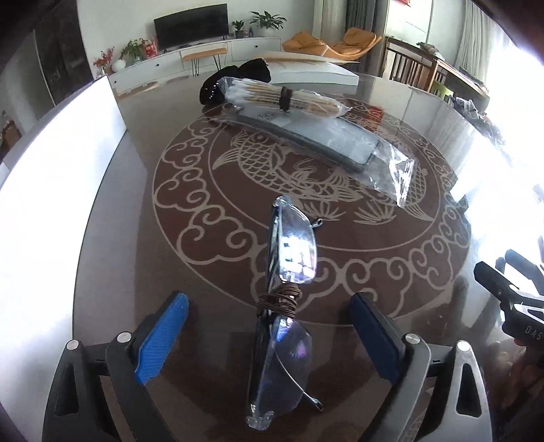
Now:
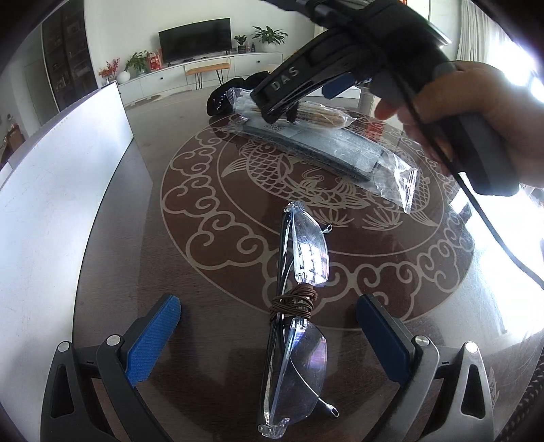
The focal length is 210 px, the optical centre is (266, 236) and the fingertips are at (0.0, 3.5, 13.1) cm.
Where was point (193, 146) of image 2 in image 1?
[185, 136]
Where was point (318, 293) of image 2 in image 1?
[303, 291]
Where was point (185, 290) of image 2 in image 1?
[176, 284]
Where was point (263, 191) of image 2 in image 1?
[254, 183]
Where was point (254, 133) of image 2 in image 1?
[246, 123]
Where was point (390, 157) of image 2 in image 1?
[386, 147]
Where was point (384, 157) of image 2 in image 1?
[379, 147]
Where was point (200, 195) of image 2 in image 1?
[191, 188]
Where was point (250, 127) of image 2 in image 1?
[243, 116]
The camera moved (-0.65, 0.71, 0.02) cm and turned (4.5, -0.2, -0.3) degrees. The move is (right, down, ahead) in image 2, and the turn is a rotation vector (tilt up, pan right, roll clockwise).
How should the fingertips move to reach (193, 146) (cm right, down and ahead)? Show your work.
In image 1: (185, 136)
Lens distortion: too large to triangulate
Depth ≈ 21.4 cm
Right of the camera ≈ -8.4 cm
Down from the camera ≈ -10.3 cm
From the fingertips = (right, down, depth) - fingertips = (-8.4, -10.3, 21.4) - (0.0, 3.5, 13.1) = (-8.4, -13.8, 8.3) cm
If I closed now, would that point be between the fingertips? no
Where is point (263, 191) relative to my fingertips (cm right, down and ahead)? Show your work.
In image 1: (254, 183)
Lens distortion: too large to triangulate
Depth ≈ 16.6 cm
Right of the camera = (x - centre x) * depth / focal length = (263 - 266) * 16.6 / 210 = -0.2 cm
Down from the camera = (y - centre y) * depth / focal length = (191 - 236) * 16.6 / 210 = -3.6 cm
From the fingertips = (right, down, depth) - fingertips = (-0.2, -3.6, 16.6) - (0.0, 3.5, 13.1) = (-0.2, -7.1, 3.5) cm
If I closed now, would that point be between the fingertips? no
